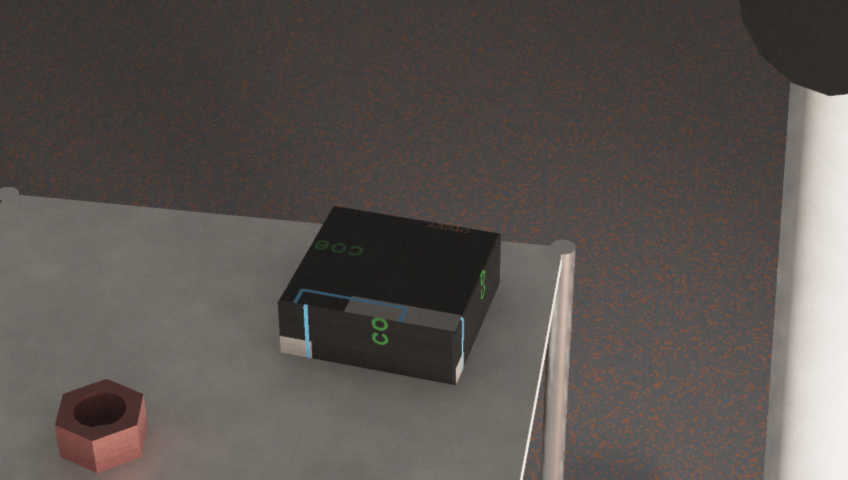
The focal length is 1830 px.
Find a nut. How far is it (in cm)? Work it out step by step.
Position in the image: (103, 439)
Edges: (56, 431), (146, 420)
Apparent span = √((146 - 56)² + (431 - 420)²) = 91 px
Physical span ≈ 3.5 cm
Distance from the camera = focal length × physical span / apparent span = 1830 × 3.5 / 91 = 70.4 cm
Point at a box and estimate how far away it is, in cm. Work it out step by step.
Position in the image: (391, 294)
Edges: (294, 275), (487, 311)
Apparent span = √((487 - 294)² + (311 - 275)²) = 196 px
Physical span ≈ 8.4 cm
Distance from the camera = focal length × physical span / apparent span = 1830 × 8.4 / 196 = 78.4 cm
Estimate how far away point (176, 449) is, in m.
0.72
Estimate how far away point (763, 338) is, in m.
1.78
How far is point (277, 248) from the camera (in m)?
0.83
